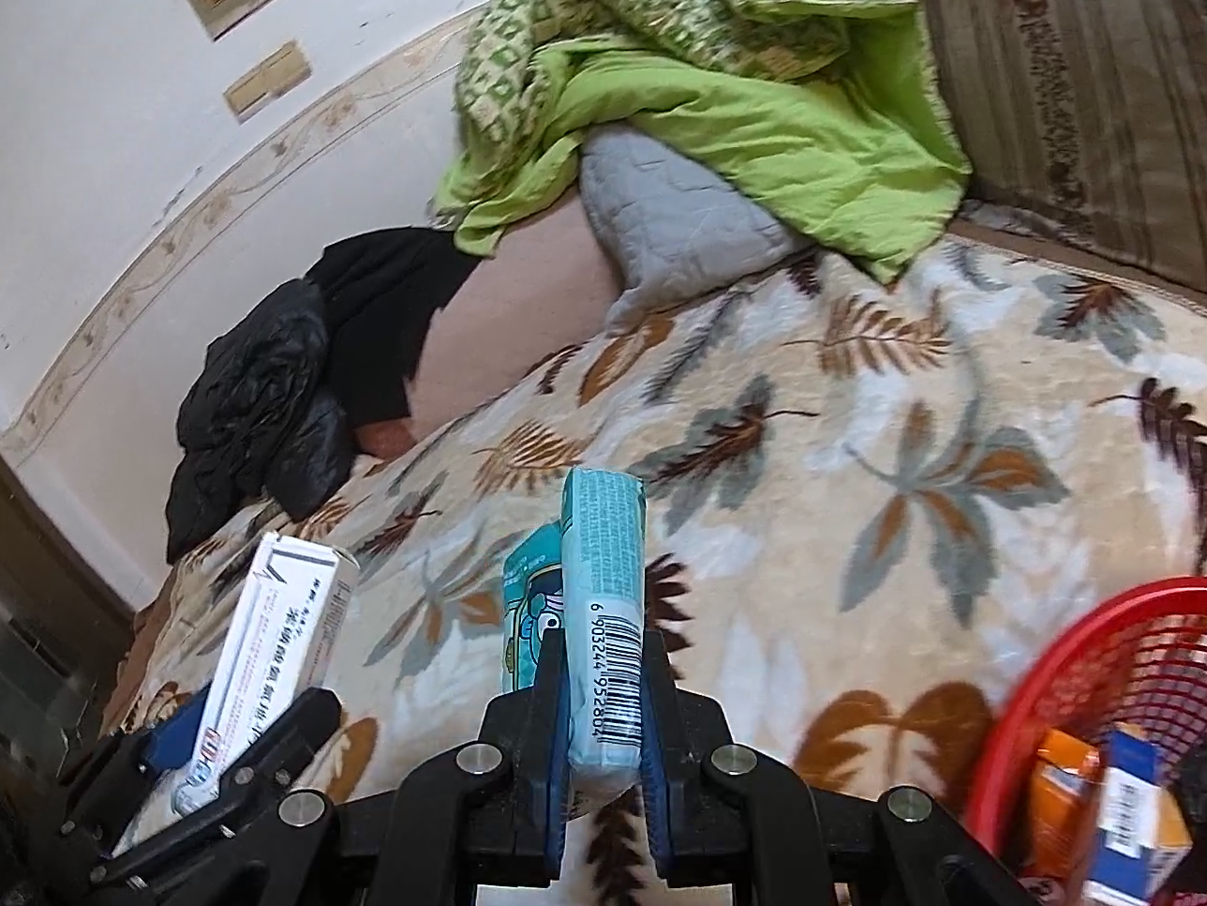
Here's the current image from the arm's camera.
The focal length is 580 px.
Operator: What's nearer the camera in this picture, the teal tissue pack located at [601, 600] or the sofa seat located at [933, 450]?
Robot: The teal tissue pack.
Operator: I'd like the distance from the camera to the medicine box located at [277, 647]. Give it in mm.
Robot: ~179 millimeters.
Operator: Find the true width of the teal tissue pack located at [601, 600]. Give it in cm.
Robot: ~1.6 centimeters.
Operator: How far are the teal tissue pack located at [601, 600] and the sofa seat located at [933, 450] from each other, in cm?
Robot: ~29.0 centimeters.
